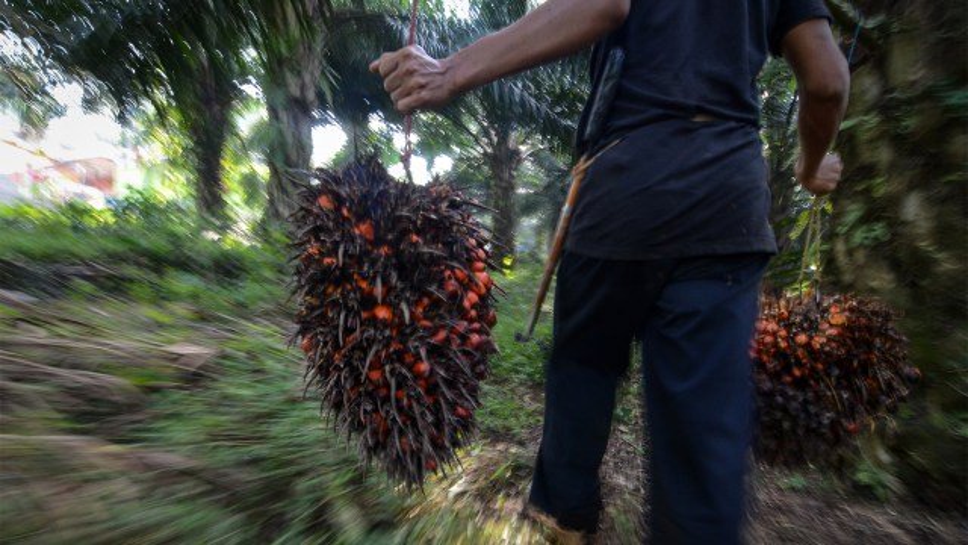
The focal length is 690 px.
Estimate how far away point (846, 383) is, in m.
1.218
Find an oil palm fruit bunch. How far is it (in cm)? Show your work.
Position in the image: (392, 314)
Edges: (368, 159), (422, 480)
Size in the image = sqrt((422 - 368)^2 + (480 - 159)^2) = 326 px
Physical size: about 44.0 cm
Distance from the camera = focal length * physical size / size in the image = 690 * 44.0 / 326 = 93.1 cm
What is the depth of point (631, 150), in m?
0.930
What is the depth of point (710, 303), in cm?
87.7
